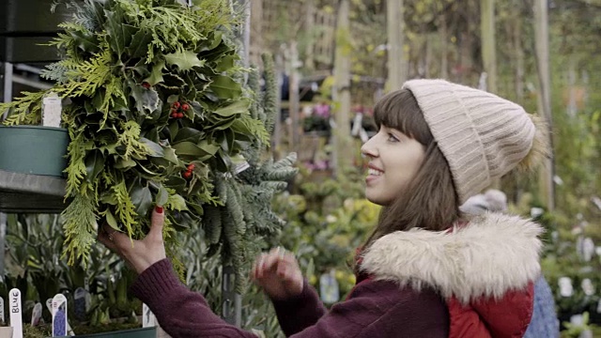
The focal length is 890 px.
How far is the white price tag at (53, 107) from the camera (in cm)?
158.5
